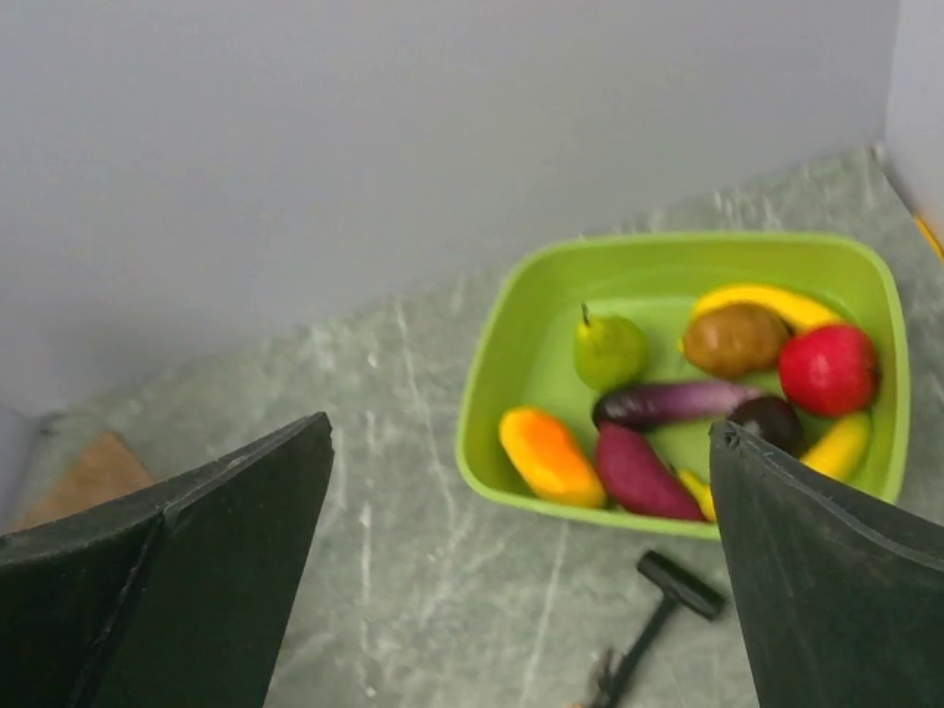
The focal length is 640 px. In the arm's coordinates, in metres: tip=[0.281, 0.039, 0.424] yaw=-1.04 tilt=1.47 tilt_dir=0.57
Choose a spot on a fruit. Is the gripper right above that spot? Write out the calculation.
Fruit: pixel (829, 362)
Spot straight below the gripper: (721, 672)
Offset right in the image ~ 0.121 m
Offset up in the image ~ 0.206 m
Image right, in the arm's axes = (cos(yaw), sin(yaw)) = (cos(-1.04), sin(-1.04)) = (0.506, -0.862)
Image up, in the arm's axes = (-sin(yaw), cos(yaw)) = (0.862, 0.506)
Move = offset right * image right + offset up * image up = 0.121 * (0.506, -0.862) + 0.206 * (0.862, 0.506) = (0.239, 0.000) m
Goal = tip + move = (0.281, 0.039) + (0.239, 0.000) = (0.520, 0.039) m
Length of the move = sqrt(0.239**2 + 0.000**2) = 0.239 m
Lined up (within 0.02 m)? 0.239 >= 0.02, so no
